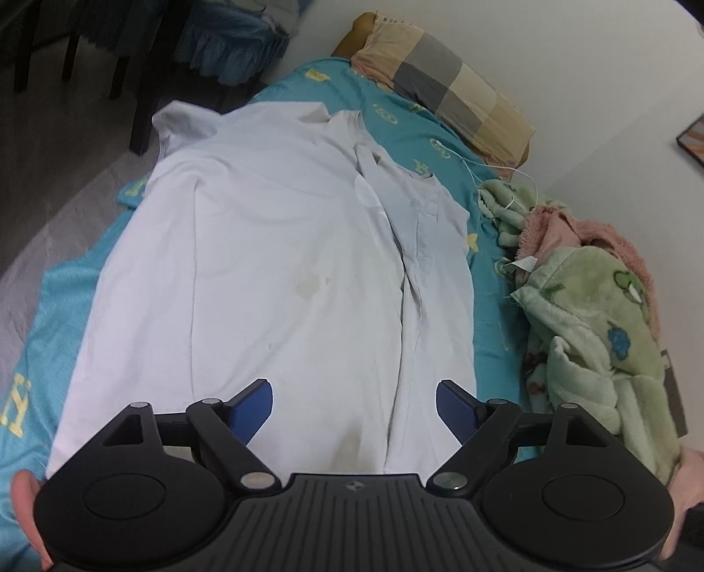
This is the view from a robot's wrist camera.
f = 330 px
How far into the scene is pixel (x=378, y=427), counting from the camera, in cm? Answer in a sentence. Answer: From the viewpoint of this photo, pixel (x=378, y=427) is 27.5cm away.
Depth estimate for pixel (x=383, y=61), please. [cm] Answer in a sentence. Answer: The distance between the camera and pixel (x=383, y=61) comes out to 80.1cm.
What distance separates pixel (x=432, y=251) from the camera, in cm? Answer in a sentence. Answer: The range from the camera to pixel (x=432, y=251) is 42.3cm.
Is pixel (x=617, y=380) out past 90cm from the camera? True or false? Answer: False.
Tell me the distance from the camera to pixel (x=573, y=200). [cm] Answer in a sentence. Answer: Seen from the camera, pixel (x=573, y=200) lies at a depth of 115.8cm.
